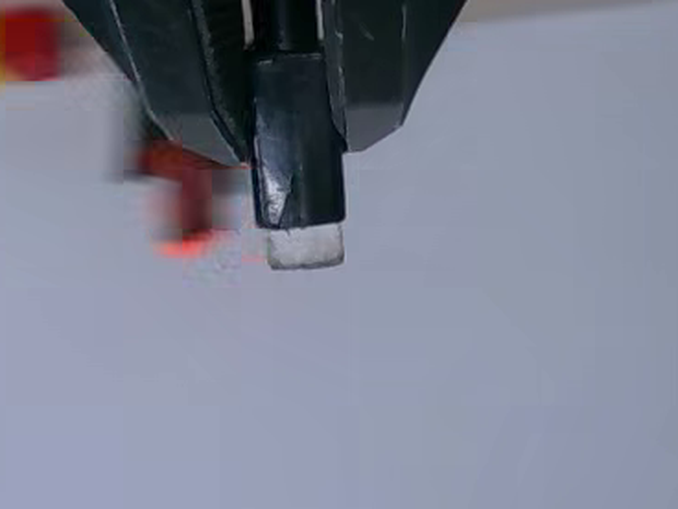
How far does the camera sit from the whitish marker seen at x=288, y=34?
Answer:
9.1 cm
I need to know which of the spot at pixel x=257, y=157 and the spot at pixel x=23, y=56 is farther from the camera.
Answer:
The spot at pixel x=23, y=56
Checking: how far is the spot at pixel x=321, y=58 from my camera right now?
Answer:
9.2 cm
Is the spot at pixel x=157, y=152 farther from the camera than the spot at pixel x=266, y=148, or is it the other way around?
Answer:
The spot at pixel x=157, y=152
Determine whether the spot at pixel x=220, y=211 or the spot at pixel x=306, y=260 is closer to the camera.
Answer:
The spot at pixel x=306, y=260
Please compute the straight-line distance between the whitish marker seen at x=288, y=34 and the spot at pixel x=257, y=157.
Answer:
1.7 cm
